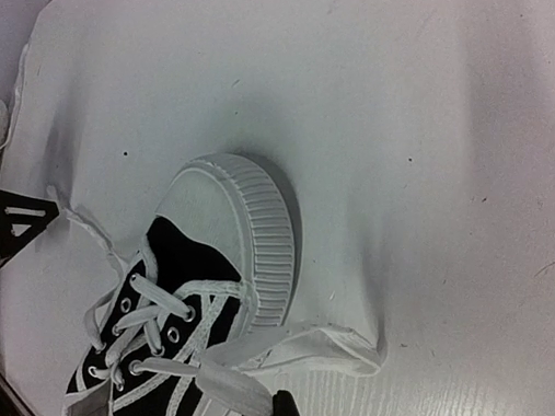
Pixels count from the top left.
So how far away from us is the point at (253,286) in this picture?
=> approximately 18.1 cm
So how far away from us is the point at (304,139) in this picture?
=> approximately 21.4 cm
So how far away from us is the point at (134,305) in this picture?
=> approximately 19.6 cm
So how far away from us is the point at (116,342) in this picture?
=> approximately 19.0 cm
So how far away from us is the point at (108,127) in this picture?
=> approximately 33.8 cm
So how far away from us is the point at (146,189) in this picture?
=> approximately 28.7 cm
